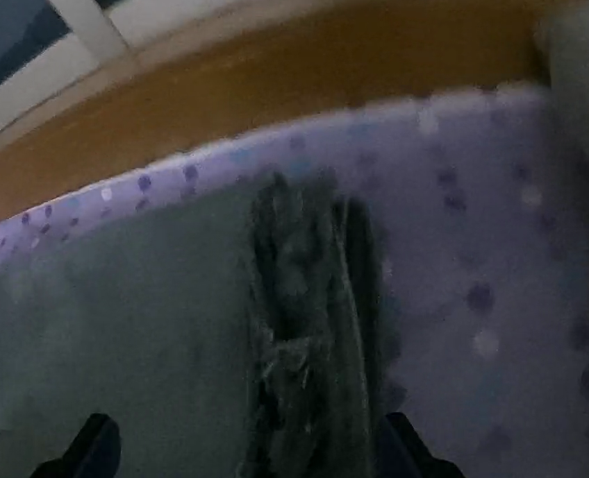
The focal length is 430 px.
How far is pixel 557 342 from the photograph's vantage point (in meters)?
0.14

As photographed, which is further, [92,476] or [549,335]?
[549,335]

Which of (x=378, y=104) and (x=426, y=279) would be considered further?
(x=378, y=104)

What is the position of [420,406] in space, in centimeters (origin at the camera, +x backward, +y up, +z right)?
(-15.2, -6.3, 5.1)

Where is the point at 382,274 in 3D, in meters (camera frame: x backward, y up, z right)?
(-0.196, -0.016, 0.041)

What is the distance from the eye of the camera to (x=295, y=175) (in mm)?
263

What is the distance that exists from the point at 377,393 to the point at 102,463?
110 mm

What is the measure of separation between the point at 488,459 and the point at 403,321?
0.07 metres

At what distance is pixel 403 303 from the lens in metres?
0.18

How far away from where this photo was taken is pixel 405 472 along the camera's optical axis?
0.295ft

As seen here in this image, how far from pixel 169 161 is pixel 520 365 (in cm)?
28.7

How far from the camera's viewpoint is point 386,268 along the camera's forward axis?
197 millimetres

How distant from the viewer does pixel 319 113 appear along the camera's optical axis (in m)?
0.28

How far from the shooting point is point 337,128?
27.4 centimetres

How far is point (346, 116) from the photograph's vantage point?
0.912ft

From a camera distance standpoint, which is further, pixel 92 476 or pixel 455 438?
pixel 455 438
